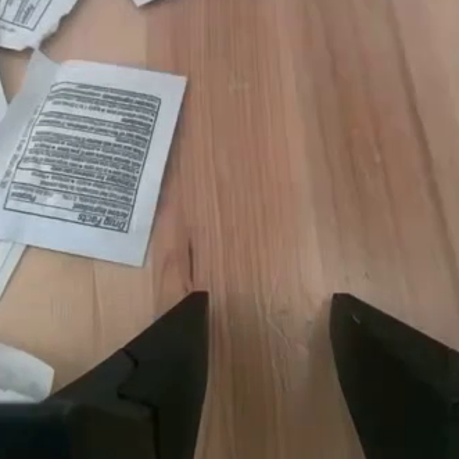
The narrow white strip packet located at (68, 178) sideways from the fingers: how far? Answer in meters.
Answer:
Left: 0.055 meters.
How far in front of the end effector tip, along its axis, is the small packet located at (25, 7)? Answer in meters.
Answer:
About 0.054 meters.
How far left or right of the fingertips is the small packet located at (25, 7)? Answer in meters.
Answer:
Left: 0.075 meters.
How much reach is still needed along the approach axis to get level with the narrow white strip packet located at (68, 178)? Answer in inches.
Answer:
About 0.8 inches.
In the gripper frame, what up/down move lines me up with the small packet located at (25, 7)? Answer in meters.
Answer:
Up: 0.071 meters.
